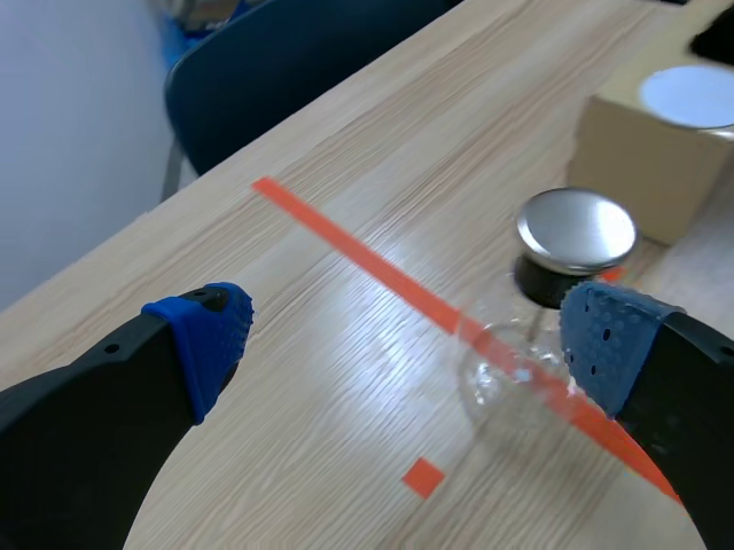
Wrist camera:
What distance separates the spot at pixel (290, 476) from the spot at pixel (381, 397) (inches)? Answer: 3.2 in
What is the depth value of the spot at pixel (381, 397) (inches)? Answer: 12.6 in
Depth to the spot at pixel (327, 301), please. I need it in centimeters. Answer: 37.4 cm
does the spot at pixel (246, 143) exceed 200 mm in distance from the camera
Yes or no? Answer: yes
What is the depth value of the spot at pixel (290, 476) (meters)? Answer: 0.299 m
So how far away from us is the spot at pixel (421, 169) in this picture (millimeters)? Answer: 449 mm
